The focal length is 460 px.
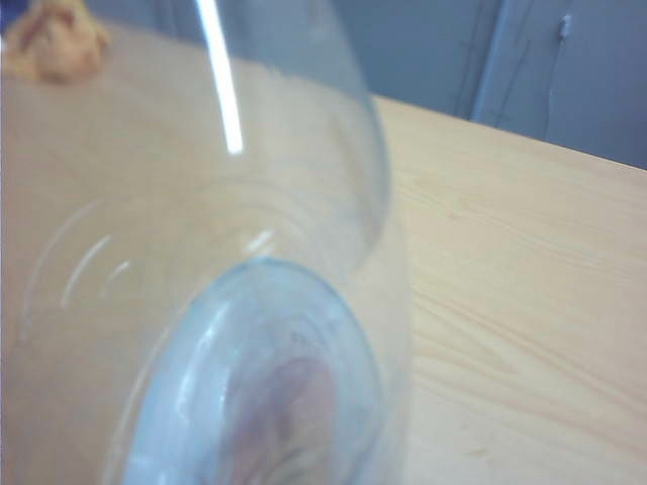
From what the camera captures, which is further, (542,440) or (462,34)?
(462,34)

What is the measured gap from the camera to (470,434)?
0.250m

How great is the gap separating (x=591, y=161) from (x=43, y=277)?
1.825ft

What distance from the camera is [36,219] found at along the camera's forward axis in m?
0.382

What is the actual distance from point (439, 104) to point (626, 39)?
0.648 m

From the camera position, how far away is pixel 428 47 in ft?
5.807

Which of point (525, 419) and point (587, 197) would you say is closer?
point (525, 419)

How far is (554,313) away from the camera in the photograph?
12.93 inches

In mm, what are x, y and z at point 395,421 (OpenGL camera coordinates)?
(37, -100, -255)

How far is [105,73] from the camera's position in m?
0.650

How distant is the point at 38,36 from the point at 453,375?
71.4cm

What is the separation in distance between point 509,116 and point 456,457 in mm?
1713

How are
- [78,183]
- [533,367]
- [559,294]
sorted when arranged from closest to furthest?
[533,367] < [559,294] < [78,183]

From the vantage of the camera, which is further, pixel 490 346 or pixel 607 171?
pixel 607 171

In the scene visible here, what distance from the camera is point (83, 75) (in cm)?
64.0

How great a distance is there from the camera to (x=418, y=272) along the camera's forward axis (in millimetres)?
357

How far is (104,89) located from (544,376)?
605mm

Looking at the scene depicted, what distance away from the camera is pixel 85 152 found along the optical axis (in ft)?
1.562

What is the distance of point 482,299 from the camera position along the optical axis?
1.103ft

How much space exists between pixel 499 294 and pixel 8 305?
0.343 metres

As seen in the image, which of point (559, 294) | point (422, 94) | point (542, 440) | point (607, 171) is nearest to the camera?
point (542, 440)

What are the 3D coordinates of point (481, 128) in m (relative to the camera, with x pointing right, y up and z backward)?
(0.194, 0.143, -0.589)

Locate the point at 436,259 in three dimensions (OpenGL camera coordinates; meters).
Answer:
(0.086, -0.015, -0.371)
